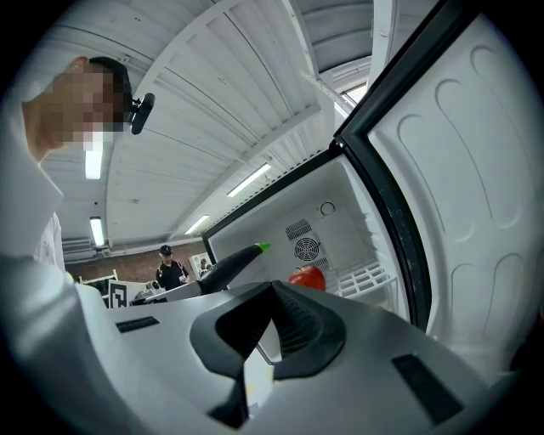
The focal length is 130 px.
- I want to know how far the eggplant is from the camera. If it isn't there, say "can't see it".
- 21.8 centimetres
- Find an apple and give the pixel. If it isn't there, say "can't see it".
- [308, 278]
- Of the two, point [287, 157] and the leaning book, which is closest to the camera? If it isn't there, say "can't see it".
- can't see it
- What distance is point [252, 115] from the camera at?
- 160.2 centimetres
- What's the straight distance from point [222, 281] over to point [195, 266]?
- 499.8 centimetres
